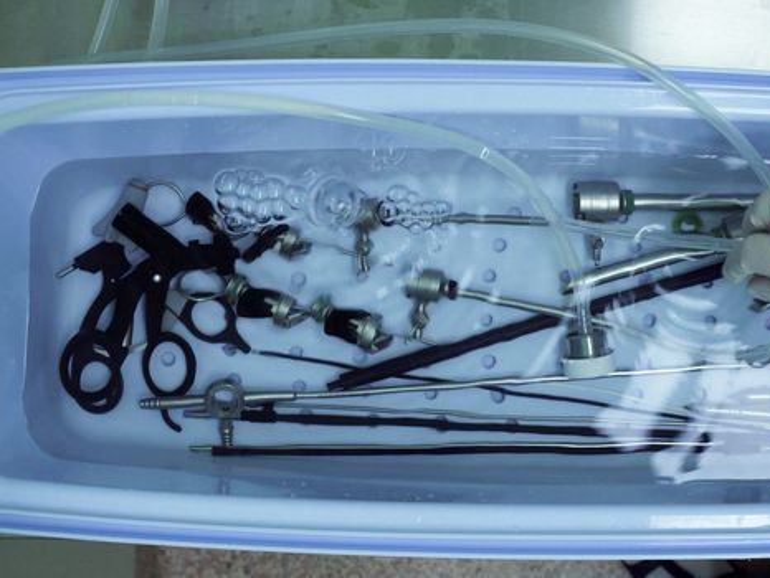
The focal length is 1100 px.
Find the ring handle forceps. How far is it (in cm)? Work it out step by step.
Position in the image: (126, 306)
Endpoints: (85, 408), (175, 238)
Size in the image = sqrt((175 - 85)^2 + (408 - 238)^2) = 192 px
Real size ≈ 13.0 cm
Distance from the camera = focal length * real size / size in the image = 1100 * 13.0 / 192 = 74.5 cm
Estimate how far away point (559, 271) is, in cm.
78.0
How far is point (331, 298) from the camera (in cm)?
77.1
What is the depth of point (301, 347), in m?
0.772
